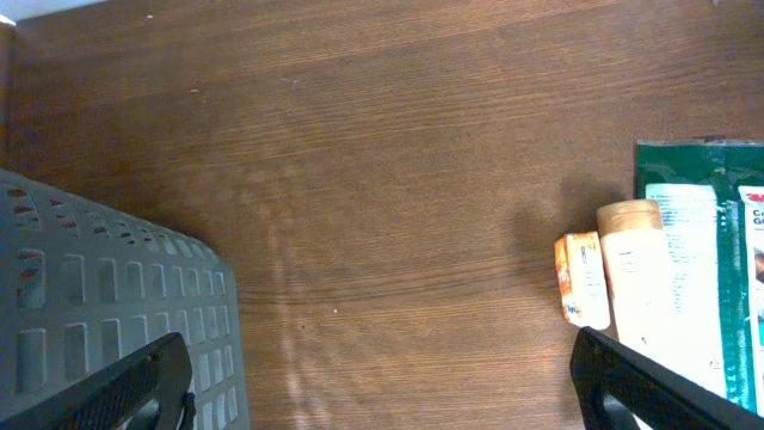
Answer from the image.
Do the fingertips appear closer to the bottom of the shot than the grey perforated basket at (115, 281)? yes
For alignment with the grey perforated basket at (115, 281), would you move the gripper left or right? left
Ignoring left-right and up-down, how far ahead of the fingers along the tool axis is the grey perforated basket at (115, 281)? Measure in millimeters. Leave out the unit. 114
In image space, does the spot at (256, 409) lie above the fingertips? no
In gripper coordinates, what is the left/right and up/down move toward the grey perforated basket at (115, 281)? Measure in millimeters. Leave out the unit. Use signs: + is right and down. [-156, 61]
